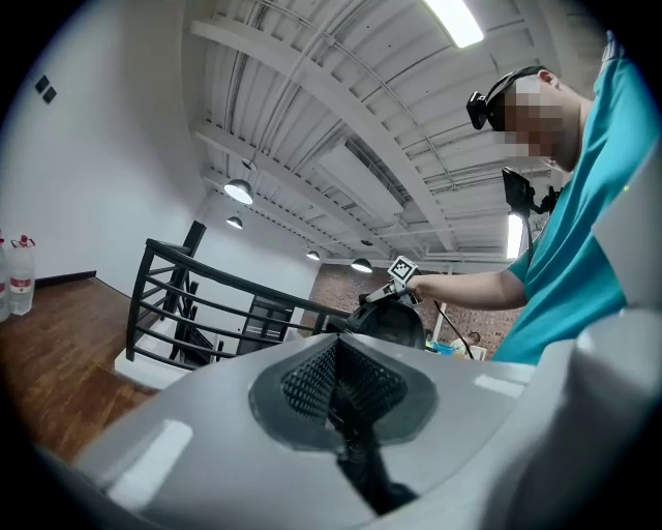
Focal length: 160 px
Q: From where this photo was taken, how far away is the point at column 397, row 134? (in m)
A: It's about 1.62 m away.
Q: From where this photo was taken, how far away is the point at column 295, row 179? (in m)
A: It's about 2.85 m away.
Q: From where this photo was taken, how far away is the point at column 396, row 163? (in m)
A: It's about 1.86 m away.
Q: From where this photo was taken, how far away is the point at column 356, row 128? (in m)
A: It's about 1.58 m away.
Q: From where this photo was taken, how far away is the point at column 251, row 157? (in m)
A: It's about 2.40 m away.
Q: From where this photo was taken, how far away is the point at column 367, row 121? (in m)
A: It's about 1.48 m away.
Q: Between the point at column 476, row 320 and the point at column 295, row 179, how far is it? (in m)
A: I'd say 4.53 m.
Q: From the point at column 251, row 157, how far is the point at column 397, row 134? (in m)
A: Roughly 2.48 m in a straight line.
